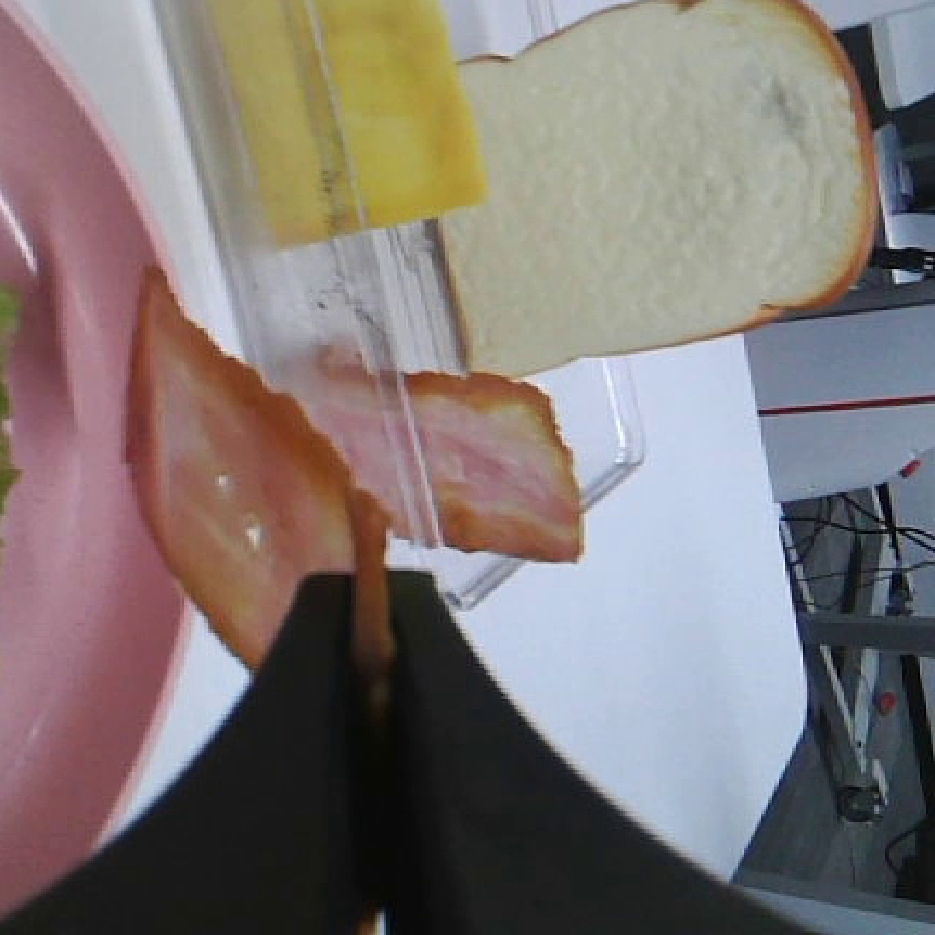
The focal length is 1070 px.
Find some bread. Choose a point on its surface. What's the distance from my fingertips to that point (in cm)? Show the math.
Where the fingertips would meet: pixel (357, 648), depth ≈ 12.1 cm
Bread: pixel (677, 152), depth ≈ 31.9 cm
Ahead = object depth - fingertip depth = 31.9 - 12.1 = 19.8 cm
Right of the fingertips ≈ 9.5 cm
Down from the fingertips ≈ -9.5 cm
Straight-line distance = √(ahead² + right² + down²) = √(19.8² + 9.5² + (-9.5)²) = 23.9 cm
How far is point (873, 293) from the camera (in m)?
1.466
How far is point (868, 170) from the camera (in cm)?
30.2
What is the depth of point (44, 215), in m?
0.220
